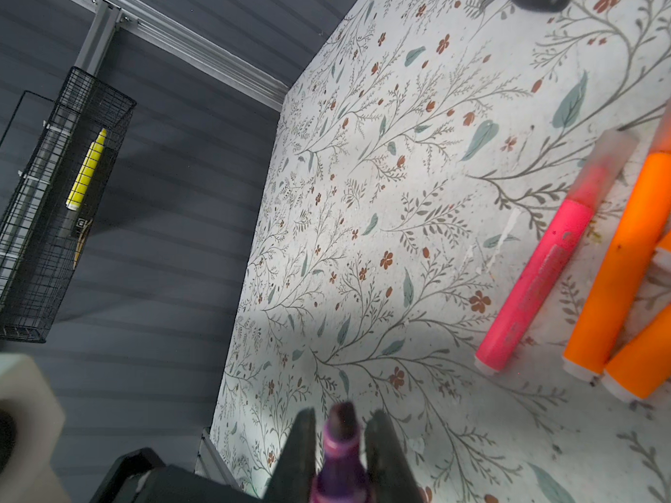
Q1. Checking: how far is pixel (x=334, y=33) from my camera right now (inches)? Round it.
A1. Roughly 23 in.

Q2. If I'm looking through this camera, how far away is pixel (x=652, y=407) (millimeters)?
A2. Roughly 130 mm.

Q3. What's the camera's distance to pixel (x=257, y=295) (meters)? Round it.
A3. Roughly 0.59 m.

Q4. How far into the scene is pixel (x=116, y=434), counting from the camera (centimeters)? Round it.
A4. Roughly 59 cm.

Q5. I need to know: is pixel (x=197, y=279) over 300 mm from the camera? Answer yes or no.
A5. Yes.

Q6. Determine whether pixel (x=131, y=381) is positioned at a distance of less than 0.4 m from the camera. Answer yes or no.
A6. No.

